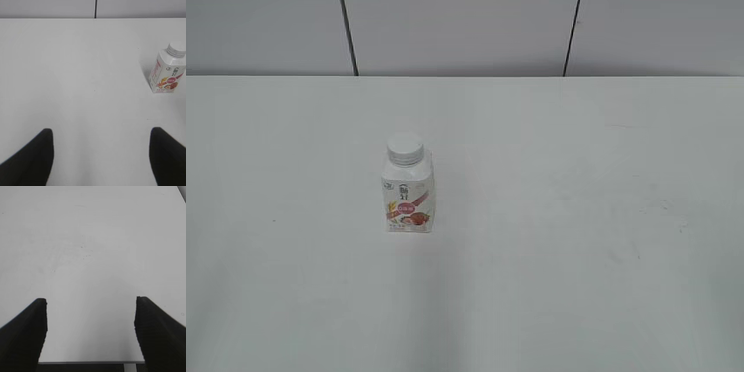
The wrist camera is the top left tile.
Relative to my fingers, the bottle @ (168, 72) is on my right.
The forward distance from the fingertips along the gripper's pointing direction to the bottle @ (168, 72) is 263 mm.
